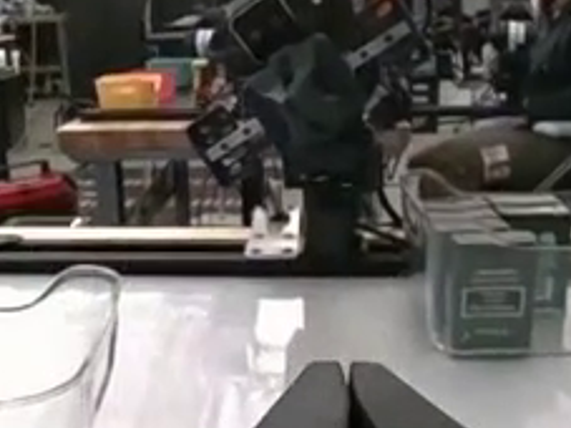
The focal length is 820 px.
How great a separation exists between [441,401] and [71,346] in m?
0.283

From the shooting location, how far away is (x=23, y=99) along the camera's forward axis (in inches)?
180.81

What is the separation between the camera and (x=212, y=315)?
0.677m

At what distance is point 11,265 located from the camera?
31.58 inches

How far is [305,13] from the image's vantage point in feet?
2.020

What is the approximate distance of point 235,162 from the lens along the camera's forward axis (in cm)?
62.4

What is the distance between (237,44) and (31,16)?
4.190 m

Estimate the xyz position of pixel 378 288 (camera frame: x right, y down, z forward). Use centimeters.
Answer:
(8.4, 6.7, 73.4)

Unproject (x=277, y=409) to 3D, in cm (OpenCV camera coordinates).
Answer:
(-0.1, 2.1, 8.6)

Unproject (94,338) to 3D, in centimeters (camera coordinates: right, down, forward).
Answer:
(-14.9, 9.7, 63.0)

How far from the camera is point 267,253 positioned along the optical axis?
78.7 centimetres

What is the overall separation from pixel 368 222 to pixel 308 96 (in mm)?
230

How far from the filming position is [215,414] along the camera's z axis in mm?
514

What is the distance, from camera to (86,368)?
57.5 centimetres

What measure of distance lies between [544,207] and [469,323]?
0.139m

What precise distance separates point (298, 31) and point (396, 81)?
3.27 inches

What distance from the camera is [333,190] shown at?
75.7 centimetres

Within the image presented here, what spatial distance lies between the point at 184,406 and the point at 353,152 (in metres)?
0.292
